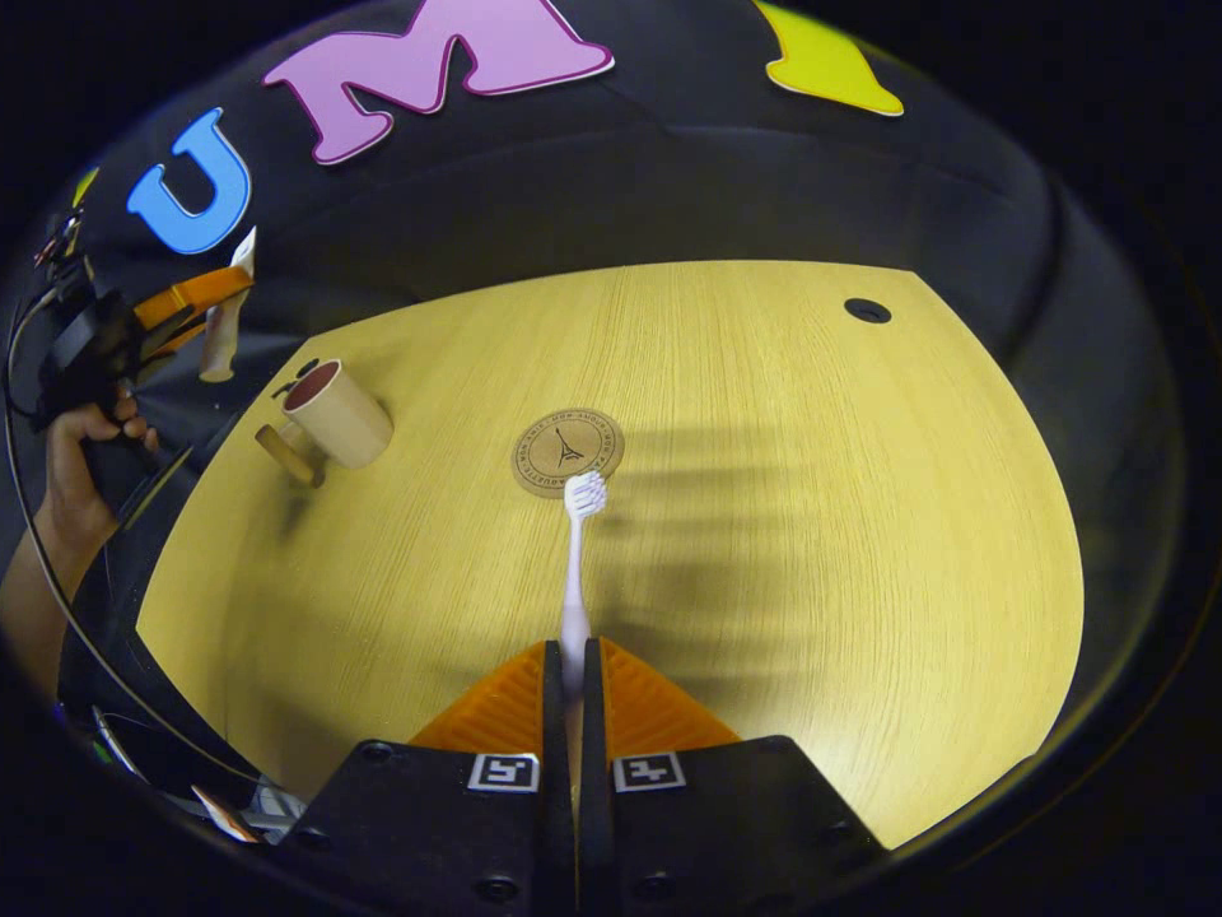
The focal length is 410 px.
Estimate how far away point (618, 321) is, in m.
0.437
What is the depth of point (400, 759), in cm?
6.2
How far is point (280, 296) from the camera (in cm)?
56.1
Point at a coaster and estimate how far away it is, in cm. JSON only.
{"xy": [568, 443], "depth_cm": 34.3}
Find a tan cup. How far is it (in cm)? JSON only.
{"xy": [330, 409], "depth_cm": 33.9}
